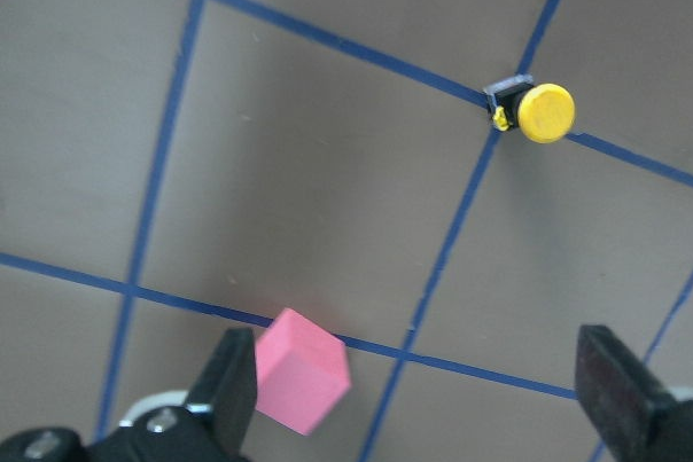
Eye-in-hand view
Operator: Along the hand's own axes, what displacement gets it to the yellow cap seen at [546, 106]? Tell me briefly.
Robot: Head 9.4 centimeters right, 6.3 centimeters up and 20.8 centimeters forward.
